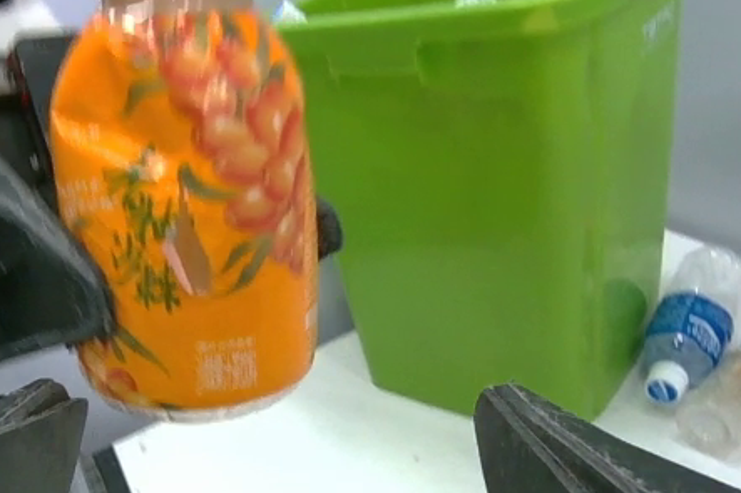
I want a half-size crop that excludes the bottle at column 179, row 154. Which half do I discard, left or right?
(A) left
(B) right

A

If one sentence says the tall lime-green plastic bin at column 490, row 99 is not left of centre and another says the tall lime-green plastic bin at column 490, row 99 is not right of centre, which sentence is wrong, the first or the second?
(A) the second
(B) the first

A

